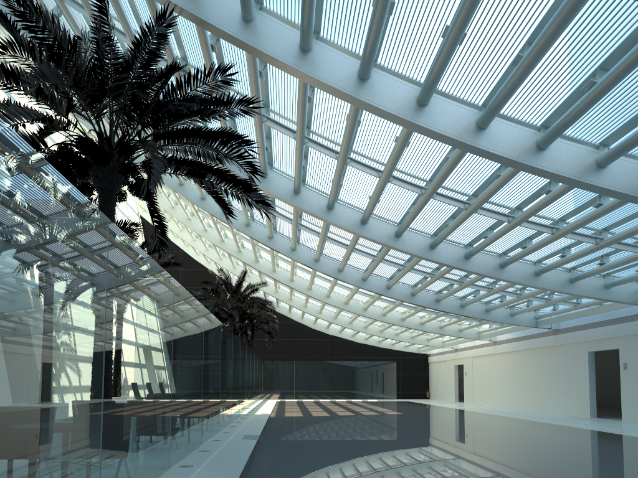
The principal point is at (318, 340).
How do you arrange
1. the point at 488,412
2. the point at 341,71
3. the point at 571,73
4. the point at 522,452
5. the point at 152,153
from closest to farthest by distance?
1. the point at 152,153
2. the point at 341,71
3. the point at 522,452
4. the point at 488,412
5. the point at 571,73

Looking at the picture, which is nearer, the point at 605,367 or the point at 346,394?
the point at 605,367

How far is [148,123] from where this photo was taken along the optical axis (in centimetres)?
760

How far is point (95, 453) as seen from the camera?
14.9ft

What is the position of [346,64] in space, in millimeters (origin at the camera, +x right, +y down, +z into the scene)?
(412, -4096, 8065)

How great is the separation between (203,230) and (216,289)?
2.90 m

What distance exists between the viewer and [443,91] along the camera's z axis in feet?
26.9

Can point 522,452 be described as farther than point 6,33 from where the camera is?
No

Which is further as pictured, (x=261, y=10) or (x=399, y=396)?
(x=399, y=396)

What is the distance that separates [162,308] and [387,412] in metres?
16.6

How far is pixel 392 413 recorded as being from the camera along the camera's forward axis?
2162cm

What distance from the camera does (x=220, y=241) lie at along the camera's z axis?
26.1m

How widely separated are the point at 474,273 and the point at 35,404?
1258 cm

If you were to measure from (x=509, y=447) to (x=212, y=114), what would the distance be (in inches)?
310

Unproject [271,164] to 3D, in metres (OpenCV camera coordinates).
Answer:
(-1.22, -4.57, 14.09)

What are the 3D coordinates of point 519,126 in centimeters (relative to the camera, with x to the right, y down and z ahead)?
(301, -321, 816)

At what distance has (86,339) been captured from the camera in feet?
14.2

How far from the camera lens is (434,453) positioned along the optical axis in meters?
9.50

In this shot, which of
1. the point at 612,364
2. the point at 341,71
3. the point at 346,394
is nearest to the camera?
the point at 341,71

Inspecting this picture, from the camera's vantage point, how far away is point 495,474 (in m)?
7.33

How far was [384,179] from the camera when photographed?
36.3 feet

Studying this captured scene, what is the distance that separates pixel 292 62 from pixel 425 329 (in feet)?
64.2

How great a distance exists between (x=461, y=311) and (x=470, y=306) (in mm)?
385
